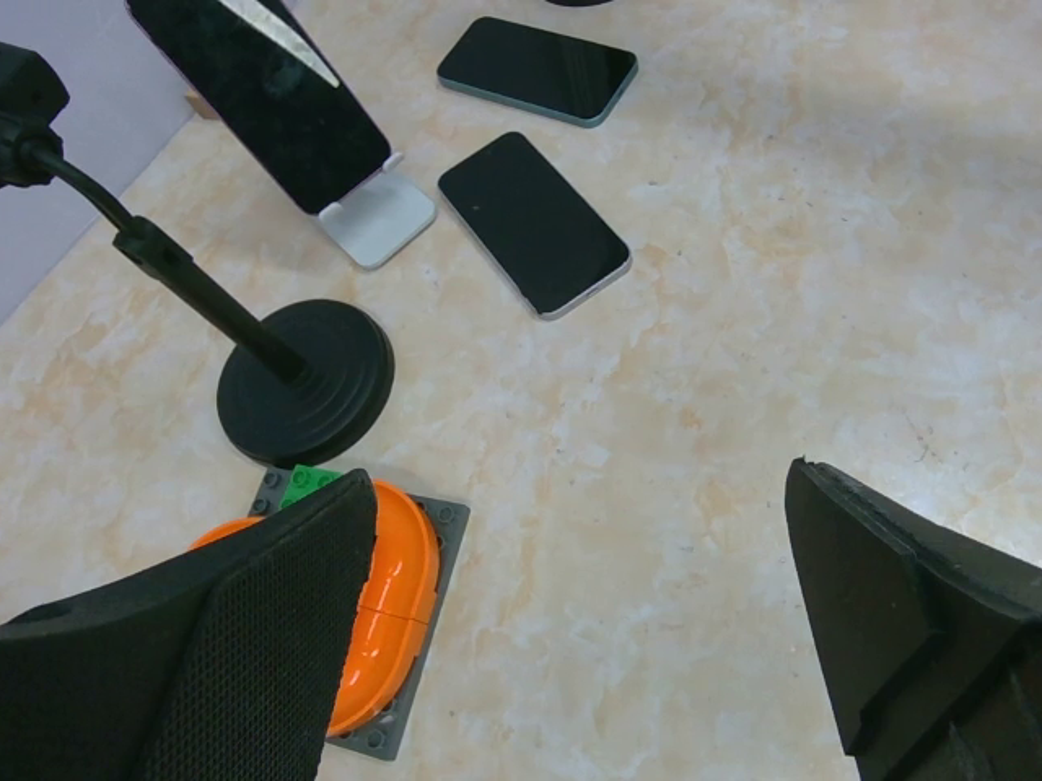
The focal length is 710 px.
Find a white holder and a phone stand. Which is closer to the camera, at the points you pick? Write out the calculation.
White holder: at (383, 212), depth ≈ 48.6 cm
Phone stand: at (306, 378), depth ≈ 42.3 cm
Depths: 42.3 < 48.6
Closer: phone stand
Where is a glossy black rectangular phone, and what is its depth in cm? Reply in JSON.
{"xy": [249, 61], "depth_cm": 40.0}
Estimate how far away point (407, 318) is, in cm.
45.2
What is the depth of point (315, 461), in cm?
41.4
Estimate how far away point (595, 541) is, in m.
0.367
